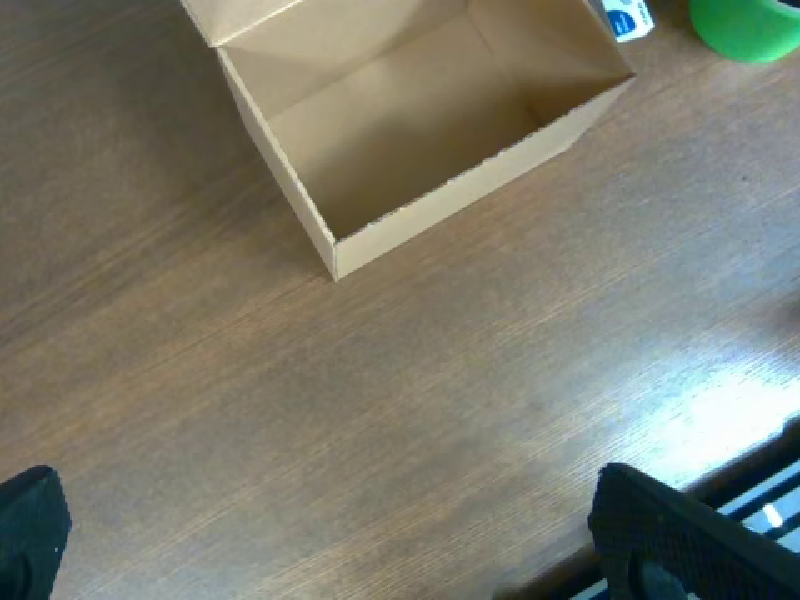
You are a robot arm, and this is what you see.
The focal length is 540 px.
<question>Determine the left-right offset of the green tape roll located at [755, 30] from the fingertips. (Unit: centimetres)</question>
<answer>28.6 right</answer>
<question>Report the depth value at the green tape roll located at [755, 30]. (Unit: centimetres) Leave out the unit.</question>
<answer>36.5</answer>
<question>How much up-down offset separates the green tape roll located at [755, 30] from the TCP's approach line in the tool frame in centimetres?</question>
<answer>7.7 up</answer>
